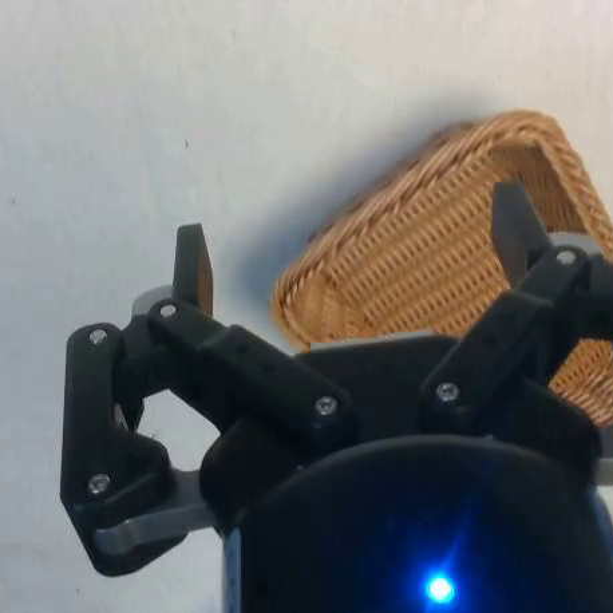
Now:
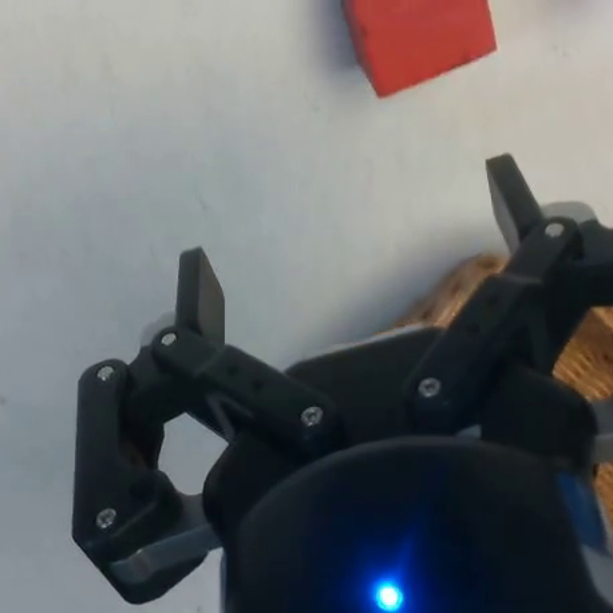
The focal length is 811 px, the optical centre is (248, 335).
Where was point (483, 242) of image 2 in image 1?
[468, 112]
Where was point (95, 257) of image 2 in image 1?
[126, 70]
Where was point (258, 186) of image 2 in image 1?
[286, 24]
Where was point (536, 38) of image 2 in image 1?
out of view
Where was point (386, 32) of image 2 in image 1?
out of view
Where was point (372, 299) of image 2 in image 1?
[364, 151]
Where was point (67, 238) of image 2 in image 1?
[104, 47]
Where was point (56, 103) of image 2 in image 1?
out of view
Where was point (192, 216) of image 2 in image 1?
[221, 43]
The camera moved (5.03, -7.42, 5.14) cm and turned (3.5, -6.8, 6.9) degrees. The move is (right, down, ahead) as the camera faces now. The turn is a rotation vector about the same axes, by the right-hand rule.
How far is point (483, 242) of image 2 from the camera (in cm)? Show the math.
In image 1: (468, 112)
Lens distortion: small
Without the rotation = (468, 112) rotated by (-3.5, 6.8, -6.9) degrees = (544, 126)
Disparity in y = 126 - 242 = -116 px
Pixels from centre = 126 - 335 = -209 px
Depth = (focal length * move down - pixels from centre * move ahead) / disparity = (811 * (-7.42) - (-209) * 5.14) / (-116) = (-6017.62 - (-1074.26)) / (-116) = -4943.36 / (-116) = 42.6 cm
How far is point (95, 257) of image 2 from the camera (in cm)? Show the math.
In image 1: (126, 70)
Lens distortion: small
Without the rotation = (126, 70) rotated by (-3.5, 6.8, -6.9) degrees = (197, 137)
Disparity in y = 137 - 257 = -120 px
Pixels from centre = 137 - 335 = -198 px
Depth = (focal length * move down - pixels from centre * move ahead) / disparity = (811 * (-7.42) - (-198) * 5.14) / (-120) = (-6017.62 - (-1017.72)) / (-120) = -4999.9 / (-120) = 41.7 cm
